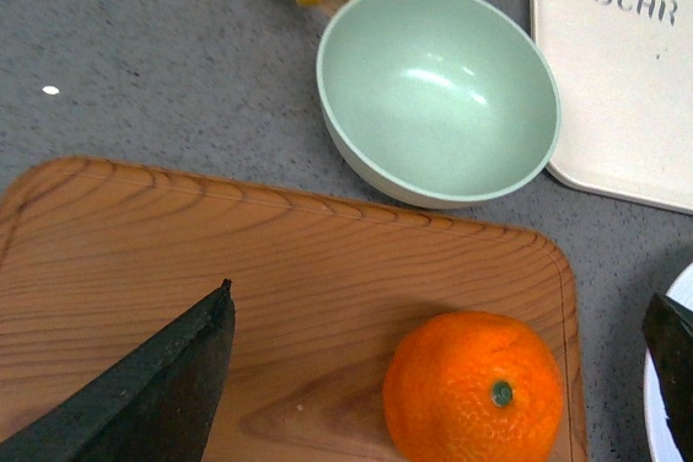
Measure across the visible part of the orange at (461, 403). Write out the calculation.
Real span ≈ 7.3 cm
Opposite edges: (383, 403), (563, 403)
Span in the image = 563 − 383 = 180 px
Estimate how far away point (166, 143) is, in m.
0.266
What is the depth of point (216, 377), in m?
0.093
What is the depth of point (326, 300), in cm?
24.8
